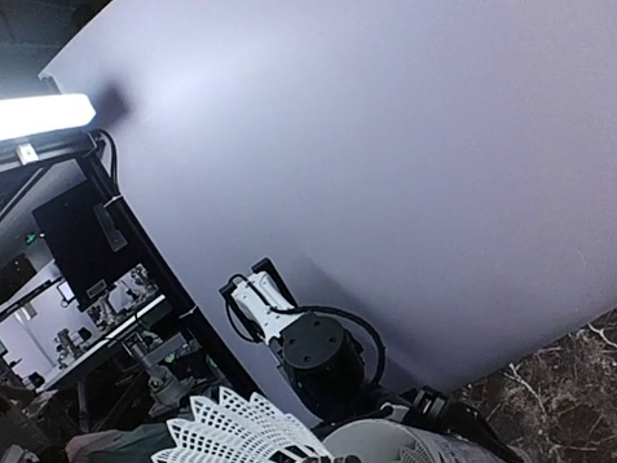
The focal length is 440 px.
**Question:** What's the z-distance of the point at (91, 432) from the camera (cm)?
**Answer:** 278.4 cm

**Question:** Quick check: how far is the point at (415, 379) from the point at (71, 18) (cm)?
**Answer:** 341.8 cm

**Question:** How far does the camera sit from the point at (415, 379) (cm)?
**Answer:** 80.4 cm

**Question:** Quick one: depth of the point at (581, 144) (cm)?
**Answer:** 64.5 cm

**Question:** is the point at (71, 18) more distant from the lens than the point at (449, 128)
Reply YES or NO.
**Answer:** YES

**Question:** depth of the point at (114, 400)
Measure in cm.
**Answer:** 353.8 cm

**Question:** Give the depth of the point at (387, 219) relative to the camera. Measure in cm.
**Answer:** 72.7 cm

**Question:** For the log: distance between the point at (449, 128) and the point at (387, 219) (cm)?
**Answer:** 18.1 cm

